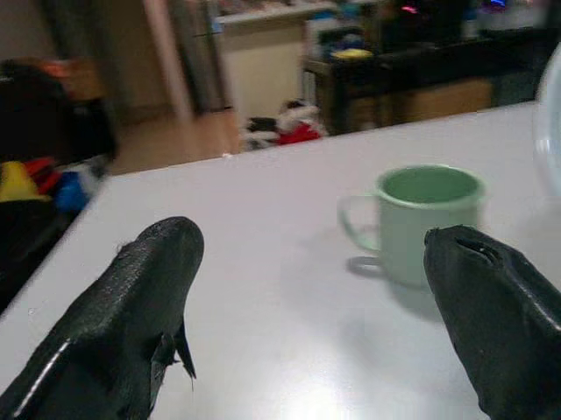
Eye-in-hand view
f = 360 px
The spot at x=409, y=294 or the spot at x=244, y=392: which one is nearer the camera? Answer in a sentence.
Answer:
It's the spot at x=244, y=392.
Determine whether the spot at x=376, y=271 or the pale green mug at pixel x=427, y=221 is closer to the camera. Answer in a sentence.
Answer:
The pale green mug at pixel x=427, y=221 is closest.
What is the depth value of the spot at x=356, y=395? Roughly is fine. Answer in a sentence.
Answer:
The spot at x=356, y=395 sits about 22cm away.
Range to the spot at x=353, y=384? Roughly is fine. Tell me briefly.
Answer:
23cm.
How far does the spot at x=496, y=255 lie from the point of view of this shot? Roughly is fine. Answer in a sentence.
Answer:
The depth is 7cm.
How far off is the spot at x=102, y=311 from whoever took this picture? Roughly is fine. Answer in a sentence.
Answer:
The spot at x=102, y=311 sits about 6cm away.
